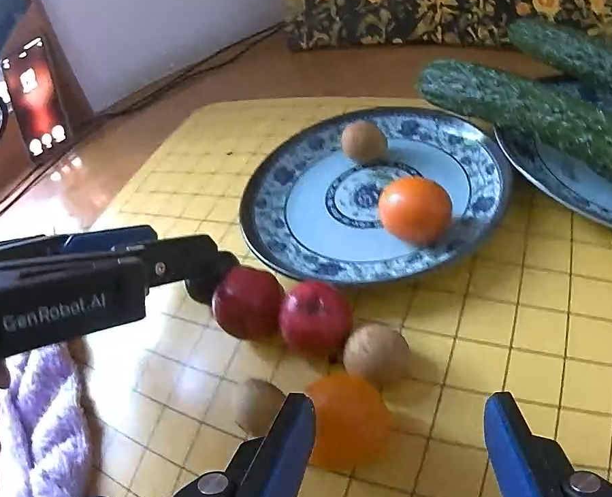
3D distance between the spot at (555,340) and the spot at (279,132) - 23.9 cm
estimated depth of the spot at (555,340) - 14.6 cm
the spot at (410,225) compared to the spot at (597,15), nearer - The spot at (410,225)
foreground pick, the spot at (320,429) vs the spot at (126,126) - The spot at (320,429)
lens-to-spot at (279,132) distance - 31.0 cm
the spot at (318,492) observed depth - 13.5 cm
